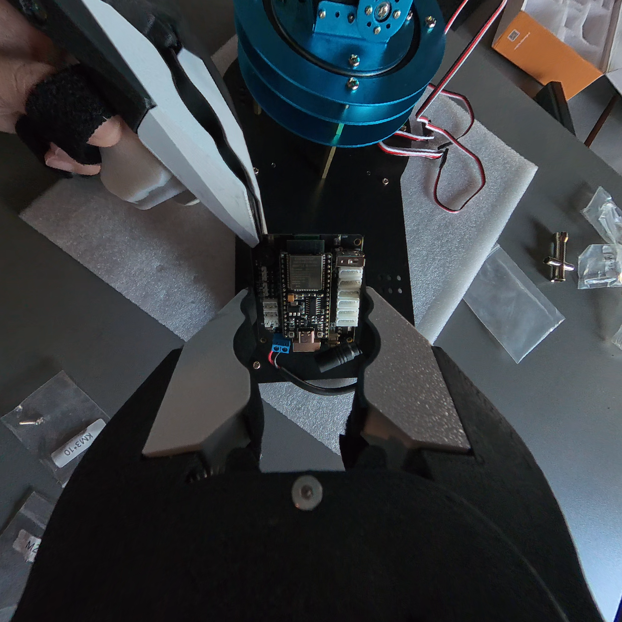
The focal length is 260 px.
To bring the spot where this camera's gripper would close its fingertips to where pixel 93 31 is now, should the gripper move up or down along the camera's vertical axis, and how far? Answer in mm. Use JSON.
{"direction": "up", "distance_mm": 81}

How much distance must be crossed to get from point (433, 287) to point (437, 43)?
149 mm

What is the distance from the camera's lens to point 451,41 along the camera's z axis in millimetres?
261

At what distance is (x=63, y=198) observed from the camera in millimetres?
176

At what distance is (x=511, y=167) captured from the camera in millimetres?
243

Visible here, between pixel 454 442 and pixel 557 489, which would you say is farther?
pixel 557 489

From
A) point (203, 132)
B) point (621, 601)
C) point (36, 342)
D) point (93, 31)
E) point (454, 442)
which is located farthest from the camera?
point (621, 601)

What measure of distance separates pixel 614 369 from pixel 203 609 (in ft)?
1.12

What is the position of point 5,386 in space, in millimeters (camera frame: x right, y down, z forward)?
(-182, 45, 155)

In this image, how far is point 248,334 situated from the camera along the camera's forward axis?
0.10m

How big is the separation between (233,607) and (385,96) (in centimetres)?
19.3

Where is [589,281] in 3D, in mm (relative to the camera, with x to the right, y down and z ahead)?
(255, -27, 238)

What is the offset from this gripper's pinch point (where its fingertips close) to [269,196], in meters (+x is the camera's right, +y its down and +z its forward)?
(-0.029, -0.071, 0.040)

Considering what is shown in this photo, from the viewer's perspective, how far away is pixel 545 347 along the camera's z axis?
22.2cm

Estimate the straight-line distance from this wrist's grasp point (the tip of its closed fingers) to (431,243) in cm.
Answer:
12.5

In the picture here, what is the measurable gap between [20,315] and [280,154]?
203 mm

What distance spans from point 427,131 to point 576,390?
0.26 meters

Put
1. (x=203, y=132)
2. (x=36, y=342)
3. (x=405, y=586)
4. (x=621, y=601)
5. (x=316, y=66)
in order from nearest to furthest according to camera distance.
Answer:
(x=405, y=586) → (x=203, y=132) → (x=316, y=66) → (x=36, y=342) → (x=621, y=601)

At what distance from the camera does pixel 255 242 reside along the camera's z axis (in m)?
0.14

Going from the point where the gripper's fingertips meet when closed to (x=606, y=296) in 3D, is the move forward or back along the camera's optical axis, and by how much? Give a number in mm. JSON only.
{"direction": "forward", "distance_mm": 88}

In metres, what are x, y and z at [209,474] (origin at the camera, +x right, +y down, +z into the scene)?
(-0.026, 0.042, 0.067)

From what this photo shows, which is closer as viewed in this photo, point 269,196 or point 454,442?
point 454,442

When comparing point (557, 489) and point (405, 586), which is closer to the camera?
point (405, 586)

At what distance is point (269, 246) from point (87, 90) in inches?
3.58

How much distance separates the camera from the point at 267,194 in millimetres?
193

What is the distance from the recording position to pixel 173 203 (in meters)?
0.19

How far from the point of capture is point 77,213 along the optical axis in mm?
176
